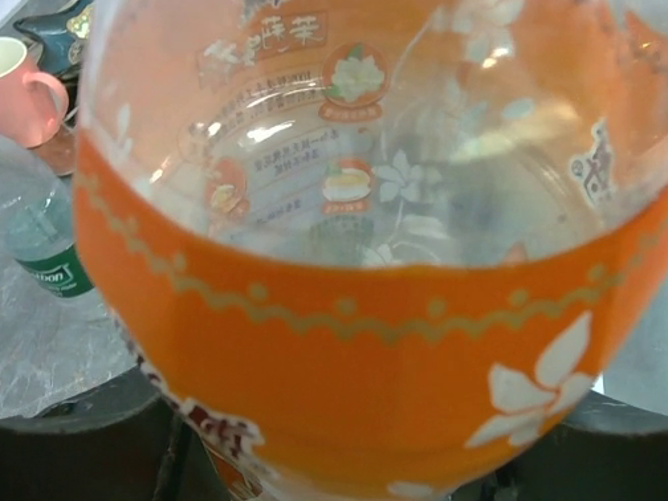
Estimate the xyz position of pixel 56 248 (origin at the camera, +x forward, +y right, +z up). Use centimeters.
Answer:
(39.7, -21.0, 0.2)

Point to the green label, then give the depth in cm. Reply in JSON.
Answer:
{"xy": [58, 272], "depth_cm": 41.2}

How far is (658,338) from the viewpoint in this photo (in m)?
0.449

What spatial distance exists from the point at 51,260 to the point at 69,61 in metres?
0.396

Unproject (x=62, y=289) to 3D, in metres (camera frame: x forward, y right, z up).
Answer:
(0.428, -0.221, -0.032)

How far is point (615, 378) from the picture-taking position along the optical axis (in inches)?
16.98

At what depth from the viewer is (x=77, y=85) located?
26.80 inches

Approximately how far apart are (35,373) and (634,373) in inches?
20.50

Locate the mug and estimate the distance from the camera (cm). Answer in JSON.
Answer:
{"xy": [1, 77], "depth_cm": 54.4}

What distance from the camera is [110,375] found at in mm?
458

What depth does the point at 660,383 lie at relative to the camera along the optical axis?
426 millimetres

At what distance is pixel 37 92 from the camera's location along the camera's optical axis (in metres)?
0.577

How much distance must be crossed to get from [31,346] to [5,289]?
76 millimetres

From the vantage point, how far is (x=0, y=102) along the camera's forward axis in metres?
0.560

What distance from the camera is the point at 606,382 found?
1.410 ft
